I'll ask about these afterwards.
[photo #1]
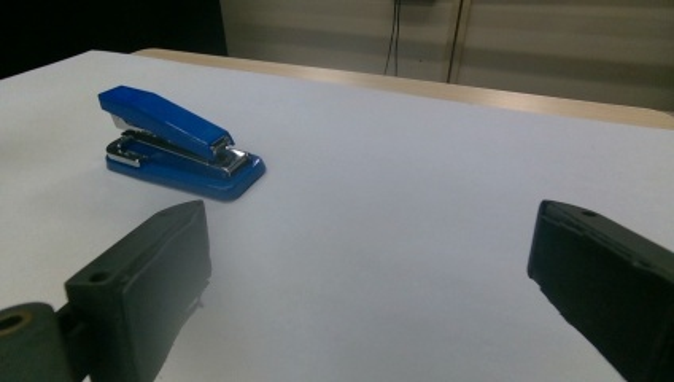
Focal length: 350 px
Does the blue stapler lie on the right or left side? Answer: left
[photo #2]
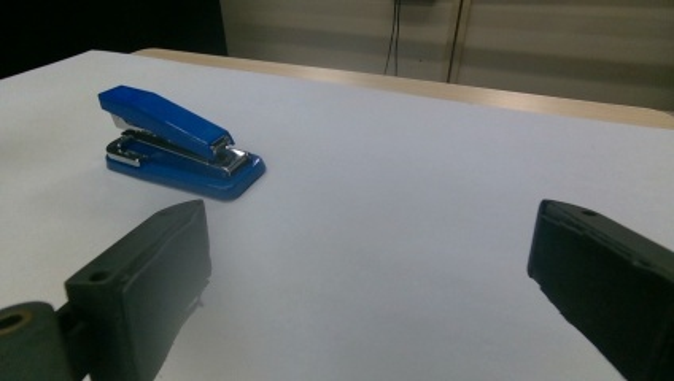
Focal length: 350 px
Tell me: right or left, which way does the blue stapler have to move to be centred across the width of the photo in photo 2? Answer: right
